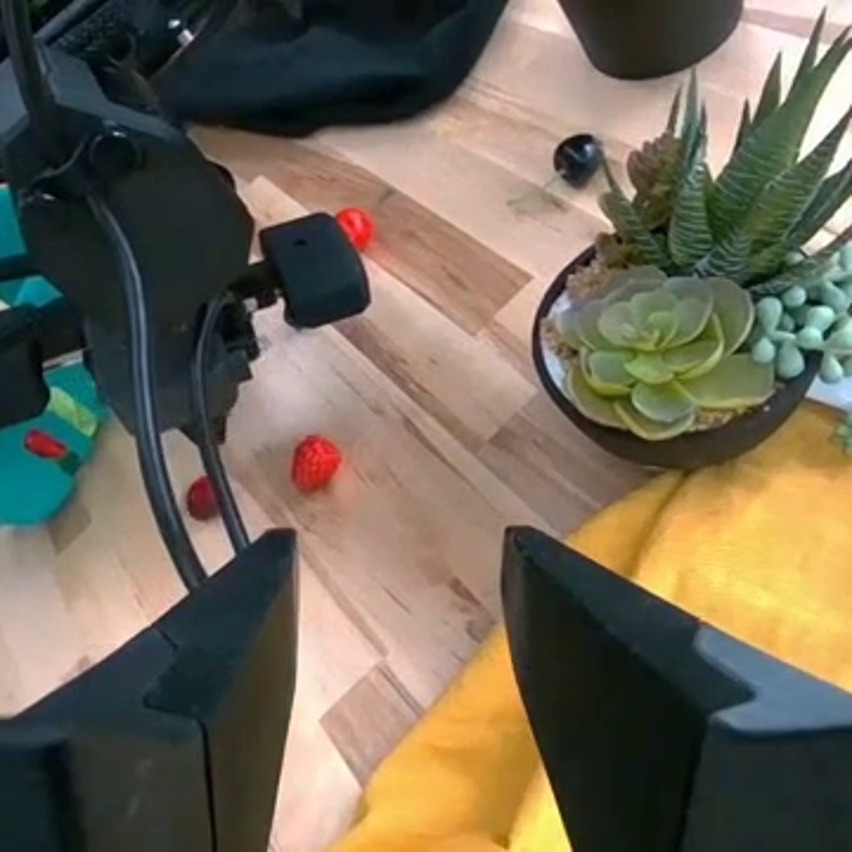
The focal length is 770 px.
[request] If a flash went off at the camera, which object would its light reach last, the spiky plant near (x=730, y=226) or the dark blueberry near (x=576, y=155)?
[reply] the dark blueberry
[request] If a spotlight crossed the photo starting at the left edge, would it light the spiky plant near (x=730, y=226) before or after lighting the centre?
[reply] after
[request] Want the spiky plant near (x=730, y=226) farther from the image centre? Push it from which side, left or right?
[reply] left
